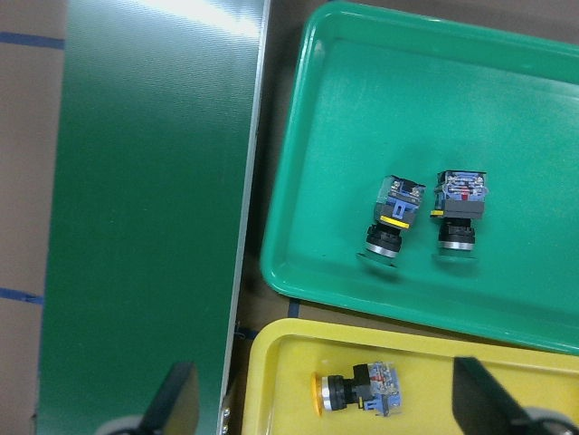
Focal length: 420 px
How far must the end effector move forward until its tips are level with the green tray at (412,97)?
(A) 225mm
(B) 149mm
A
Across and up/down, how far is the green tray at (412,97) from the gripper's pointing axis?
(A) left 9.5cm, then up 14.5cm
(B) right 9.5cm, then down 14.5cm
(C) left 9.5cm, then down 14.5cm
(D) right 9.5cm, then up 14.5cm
D
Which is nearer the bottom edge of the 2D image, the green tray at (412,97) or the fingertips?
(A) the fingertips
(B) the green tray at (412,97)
A
